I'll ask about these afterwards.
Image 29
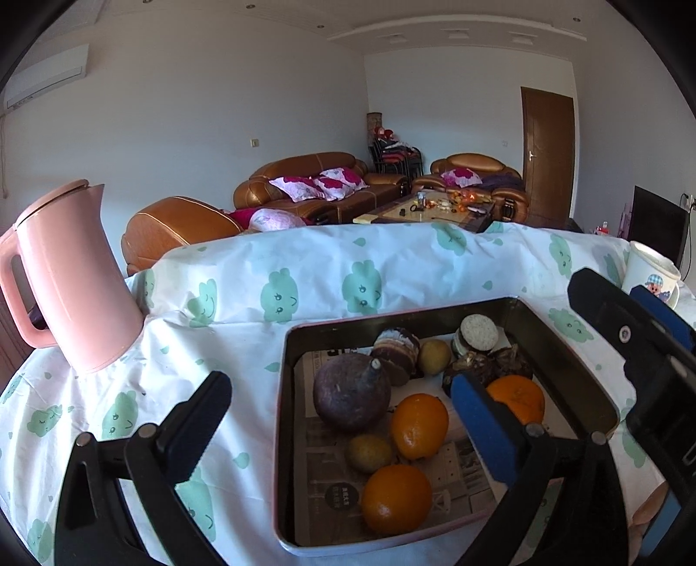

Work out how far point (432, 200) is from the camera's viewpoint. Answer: 1.94 m
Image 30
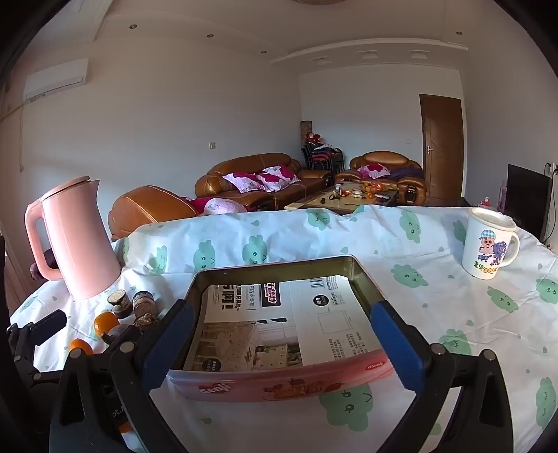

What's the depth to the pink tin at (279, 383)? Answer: 0.13 m
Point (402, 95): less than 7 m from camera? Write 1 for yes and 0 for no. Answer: 1
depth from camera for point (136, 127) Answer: 1.75 m
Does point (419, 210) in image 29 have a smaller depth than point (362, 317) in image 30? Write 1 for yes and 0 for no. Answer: 0
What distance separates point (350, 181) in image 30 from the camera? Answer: 3.38 m
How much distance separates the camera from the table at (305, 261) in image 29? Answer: 0.30 m
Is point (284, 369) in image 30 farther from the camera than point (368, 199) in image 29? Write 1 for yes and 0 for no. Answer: 0
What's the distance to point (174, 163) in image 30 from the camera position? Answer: 2.29 m
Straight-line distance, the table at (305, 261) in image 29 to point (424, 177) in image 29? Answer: 3.60 m
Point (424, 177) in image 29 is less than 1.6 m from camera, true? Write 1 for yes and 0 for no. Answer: 0
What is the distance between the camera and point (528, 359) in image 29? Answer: 0.19 m
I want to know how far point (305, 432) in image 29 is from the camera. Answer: 0.16 m
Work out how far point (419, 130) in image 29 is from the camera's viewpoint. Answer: 3.61 m
